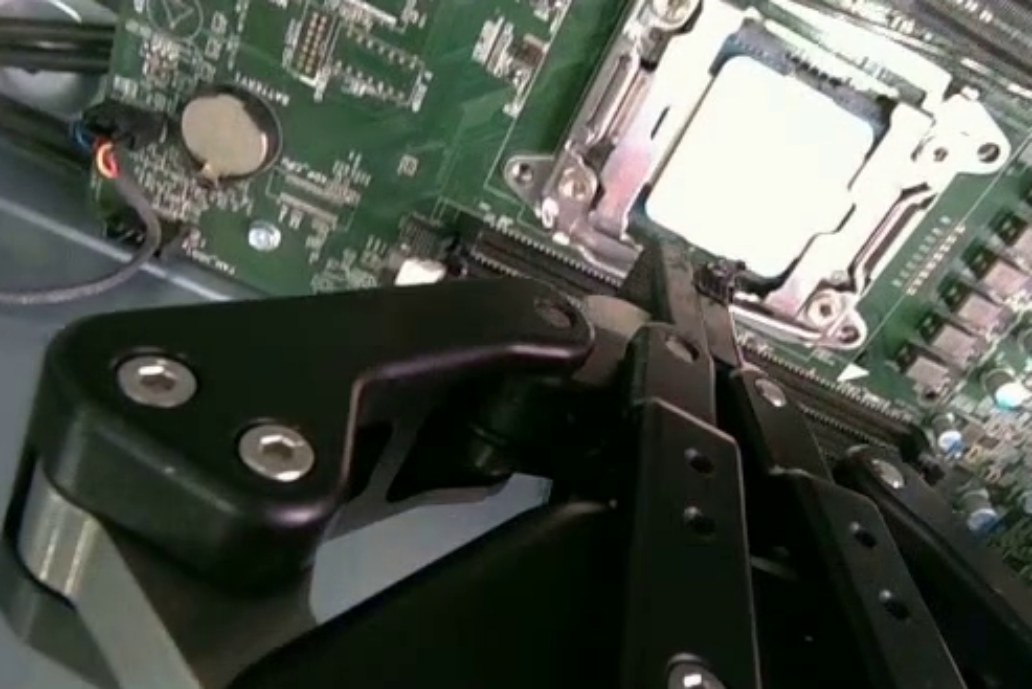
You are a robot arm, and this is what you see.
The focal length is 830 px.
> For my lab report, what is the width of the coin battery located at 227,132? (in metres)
0.023 m
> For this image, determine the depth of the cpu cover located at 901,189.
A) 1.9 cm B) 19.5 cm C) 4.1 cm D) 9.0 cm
B
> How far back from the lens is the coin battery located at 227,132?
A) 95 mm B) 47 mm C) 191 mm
C
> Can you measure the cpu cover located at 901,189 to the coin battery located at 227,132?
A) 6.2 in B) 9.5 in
A
